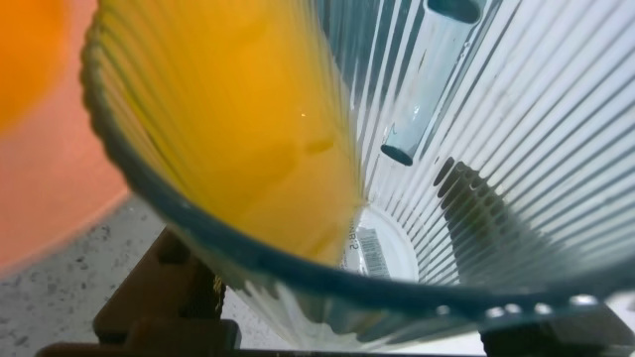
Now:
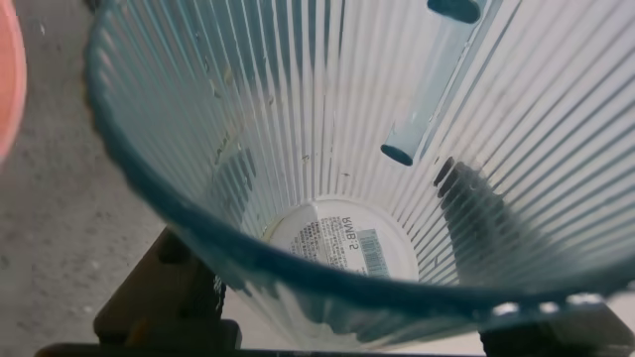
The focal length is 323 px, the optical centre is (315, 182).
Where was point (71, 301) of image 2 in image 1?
hidden
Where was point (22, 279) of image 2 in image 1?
[117, 252]
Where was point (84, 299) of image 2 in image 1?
hidden
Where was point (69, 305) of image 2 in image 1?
hidden
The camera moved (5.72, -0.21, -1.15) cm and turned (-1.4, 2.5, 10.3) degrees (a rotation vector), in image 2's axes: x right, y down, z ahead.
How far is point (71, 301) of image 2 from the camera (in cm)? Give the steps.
In image 1: hidden, so can't triangulate
Depth by eye ≈ 19.3 cm
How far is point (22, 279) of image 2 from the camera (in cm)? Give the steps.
In image 1: (117, 252)
Lens distortion: small
With the camera's turn undone = (117, 252) rotated by (1.4, -2.5, -10.3) degrees = (114, 282)
Disparity in x = 114 - 22 = 92 px
Pixels from centre = 114 - 315 = -201 px
Depth = (focal length * move right - pixels from centre * move ahead) / disparity = (323 * 5.72 - (-201) * (-1.15)) / 92 = (1847.56 - 231.15) / 92 = 1616.41 / 92 = 17.6 cm
